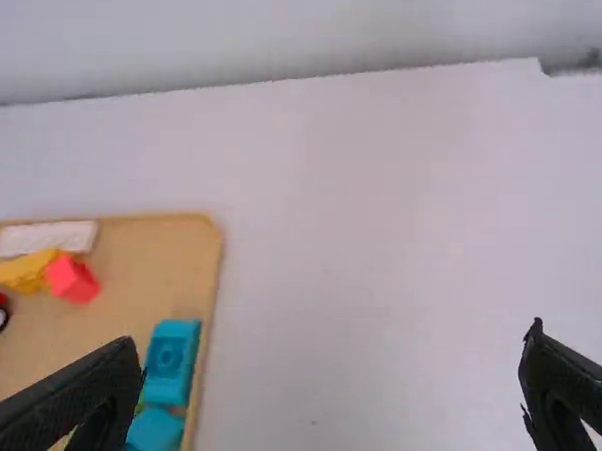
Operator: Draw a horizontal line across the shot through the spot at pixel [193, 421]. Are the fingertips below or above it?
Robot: Above
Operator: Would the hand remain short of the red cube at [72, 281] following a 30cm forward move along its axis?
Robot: No
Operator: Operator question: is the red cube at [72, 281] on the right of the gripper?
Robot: No
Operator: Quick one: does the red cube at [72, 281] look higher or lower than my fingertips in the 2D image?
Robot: Higher
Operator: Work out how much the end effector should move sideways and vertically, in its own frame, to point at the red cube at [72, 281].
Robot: Left 21.4cm, then down 12.0cm
